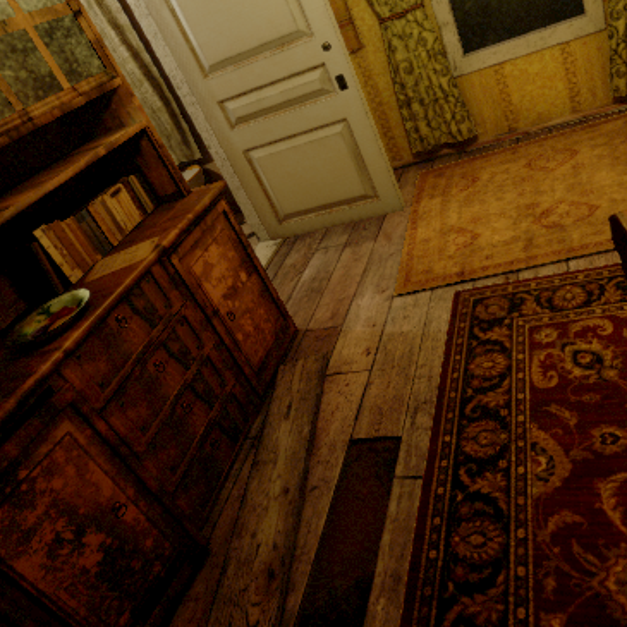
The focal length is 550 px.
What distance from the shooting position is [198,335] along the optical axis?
2419 mm

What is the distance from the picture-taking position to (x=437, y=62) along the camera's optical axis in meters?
3.77

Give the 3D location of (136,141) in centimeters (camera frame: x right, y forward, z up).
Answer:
(-82, 262, 81)

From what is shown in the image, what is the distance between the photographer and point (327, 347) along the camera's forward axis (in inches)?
115

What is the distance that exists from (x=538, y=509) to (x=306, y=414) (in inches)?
42.9

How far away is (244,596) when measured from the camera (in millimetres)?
1935

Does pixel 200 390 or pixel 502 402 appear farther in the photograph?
pixel 200 390

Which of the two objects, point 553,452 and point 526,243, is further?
point 526,243

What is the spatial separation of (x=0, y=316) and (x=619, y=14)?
12.6 feet

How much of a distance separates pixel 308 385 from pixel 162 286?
2.73ft

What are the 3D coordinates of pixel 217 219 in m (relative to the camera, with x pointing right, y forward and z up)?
(-0.45, 2.67, 0.46)

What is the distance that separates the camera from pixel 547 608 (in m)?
1.51

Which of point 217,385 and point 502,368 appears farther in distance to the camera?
point 217,385

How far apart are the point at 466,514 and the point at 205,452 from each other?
112 centimetres

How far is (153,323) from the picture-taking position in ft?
7.38

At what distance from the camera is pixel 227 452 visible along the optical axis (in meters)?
2.53

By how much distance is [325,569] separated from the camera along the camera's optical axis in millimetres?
1951

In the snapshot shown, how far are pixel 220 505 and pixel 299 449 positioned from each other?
1.28ft

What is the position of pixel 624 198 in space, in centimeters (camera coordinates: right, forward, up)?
(170, 280, 63)

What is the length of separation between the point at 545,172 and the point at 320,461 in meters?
2.37

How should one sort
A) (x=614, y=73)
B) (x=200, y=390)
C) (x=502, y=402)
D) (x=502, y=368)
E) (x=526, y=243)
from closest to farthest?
(x=502, y=402) < (x=502, y=368) < (x=200, y=390) < (x=526, y=243) < (x=614, y=73)

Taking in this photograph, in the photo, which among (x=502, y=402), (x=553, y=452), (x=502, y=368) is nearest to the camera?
(x=553, y=452)

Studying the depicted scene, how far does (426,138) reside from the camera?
4.14 metres
